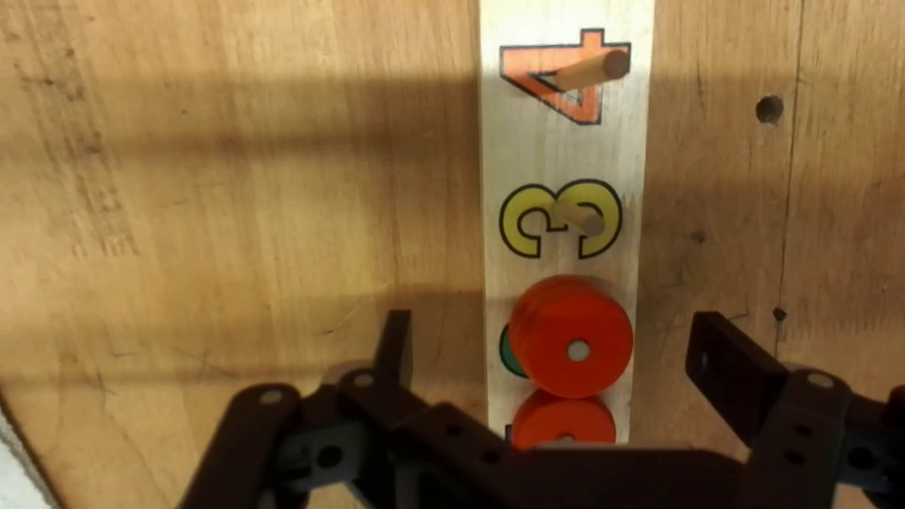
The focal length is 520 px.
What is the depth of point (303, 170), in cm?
17.5
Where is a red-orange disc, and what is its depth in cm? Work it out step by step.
Pixel: (554, 418)
Edges: (513, 421), (610, 414)
Apparent size = sqrt((610 - 513)**2 + (421 - 414)**2) = 97 px
True size ~ 3.4 cm
Depth = focal length * true size / apparent size = 520 * 3.4 / 97 = 18.2 cm
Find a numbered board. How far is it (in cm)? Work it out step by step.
Pixel: (563, 138)
Edges: (483, 217), (640, 217)
Apparent size = 640 - 483 = 157 px
True size ~ 5.6 cm
Depth = focal length * true size / apparent size = 520 * 5.6 / 157 = 18.5 cm
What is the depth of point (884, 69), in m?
0.18
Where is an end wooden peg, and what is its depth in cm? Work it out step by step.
Pixel: (604, 68)
Edges: (555, 85), (629, 60)
Apparent size = sqrt((629 - 555)**2 + (85 - 60)**2) = 78 px
True size ~ 2.5 cm
Depth = focal length * true size / apparent size = 520 * 2.5 / 78 = 16.7 cm
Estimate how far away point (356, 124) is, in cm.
17.2
